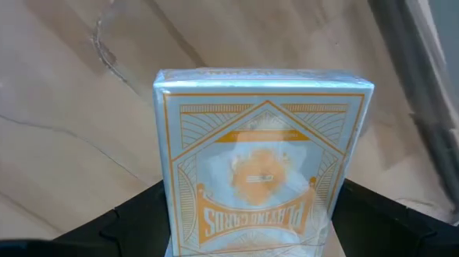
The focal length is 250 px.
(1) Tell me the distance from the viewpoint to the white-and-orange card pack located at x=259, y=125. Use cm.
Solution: ~7.7 cm
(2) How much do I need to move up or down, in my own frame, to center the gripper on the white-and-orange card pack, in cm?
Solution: 3.4 cm up
